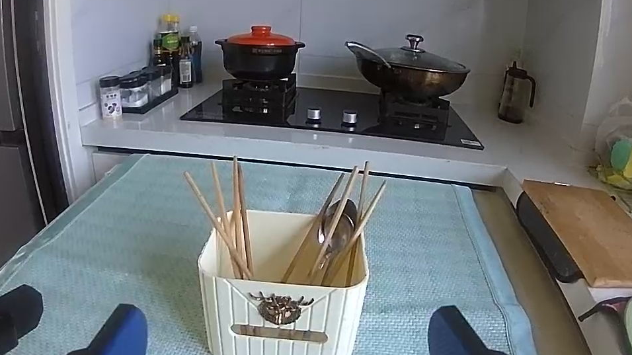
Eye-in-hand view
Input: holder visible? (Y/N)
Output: Y
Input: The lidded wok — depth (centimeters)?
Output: about 91.9 centimetres
